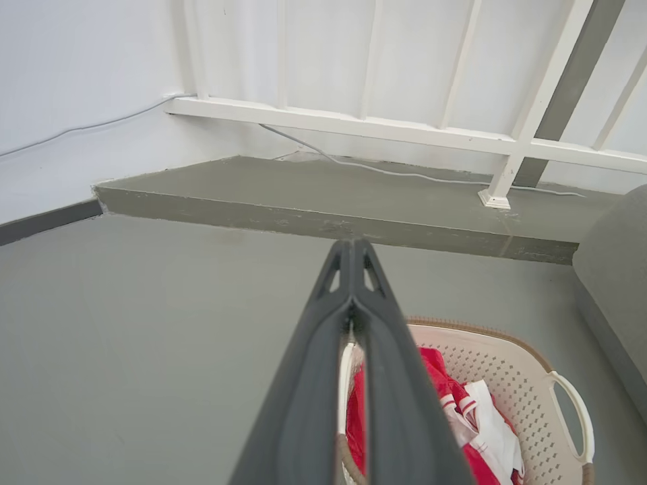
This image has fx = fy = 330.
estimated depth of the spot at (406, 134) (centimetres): 76.4
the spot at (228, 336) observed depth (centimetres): 59.8
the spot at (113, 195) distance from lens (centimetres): 80.0
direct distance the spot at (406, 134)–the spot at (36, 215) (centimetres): 86.5
